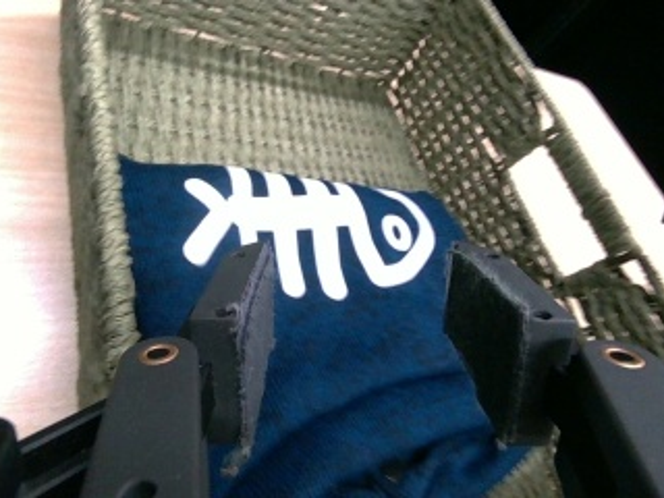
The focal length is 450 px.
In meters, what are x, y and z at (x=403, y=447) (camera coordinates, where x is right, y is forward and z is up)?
(0.029, 0.184, -0.081)

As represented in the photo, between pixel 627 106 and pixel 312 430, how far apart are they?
5.192 ft

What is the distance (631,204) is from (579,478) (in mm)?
634

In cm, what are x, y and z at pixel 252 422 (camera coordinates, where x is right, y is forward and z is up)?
(-1.5, 8.3, -3.2)

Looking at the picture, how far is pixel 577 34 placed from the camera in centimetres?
152.3

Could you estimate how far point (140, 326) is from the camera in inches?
5.93

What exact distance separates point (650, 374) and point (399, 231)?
0.187 m

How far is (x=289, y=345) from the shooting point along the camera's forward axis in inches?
7.24

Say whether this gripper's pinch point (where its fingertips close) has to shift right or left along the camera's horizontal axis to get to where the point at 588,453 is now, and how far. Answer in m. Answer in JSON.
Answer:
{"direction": "right", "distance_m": 0.028}

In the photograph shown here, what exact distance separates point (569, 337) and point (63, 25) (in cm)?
29.5

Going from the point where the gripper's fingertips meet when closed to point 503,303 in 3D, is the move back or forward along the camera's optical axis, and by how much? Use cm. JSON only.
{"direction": "back", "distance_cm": 3.3}

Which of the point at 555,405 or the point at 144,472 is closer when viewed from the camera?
the point at 144,472

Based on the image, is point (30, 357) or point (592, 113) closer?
point (30, 357)

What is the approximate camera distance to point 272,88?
0.340 metres

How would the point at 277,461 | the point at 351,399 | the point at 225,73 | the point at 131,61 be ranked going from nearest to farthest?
1. the point at 277,461
2. the point at 351,399
3. the point at 131,61
4. the point at 225,73

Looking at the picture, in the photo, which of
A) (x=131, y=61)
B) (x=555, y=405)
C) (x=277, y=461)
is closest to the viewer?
(x=555, y=405)

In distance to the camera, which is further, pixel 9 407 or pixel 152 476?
pixel 9 407

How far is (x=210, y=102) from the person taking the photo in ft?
0.988

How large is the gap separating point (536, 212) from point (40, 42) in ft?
1.417

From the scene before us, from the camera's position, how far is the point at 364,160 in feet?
1.150

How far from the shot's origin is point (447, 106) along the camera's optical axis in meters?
0.352

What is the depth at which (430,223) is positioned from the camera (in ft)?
0.891

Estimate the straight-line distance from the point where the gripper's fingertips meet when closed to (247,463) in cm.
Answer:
8.9

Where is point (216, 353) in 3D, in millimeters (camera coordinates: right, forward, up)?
(-19, 75, -17)

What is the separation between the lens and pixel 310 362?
184 mm

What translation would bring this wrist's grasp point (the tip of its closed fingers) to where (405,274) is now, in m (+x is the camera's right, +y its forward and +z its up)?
(0.031, 0.120, -0.006)

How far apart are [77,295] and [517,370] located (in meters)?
0.189
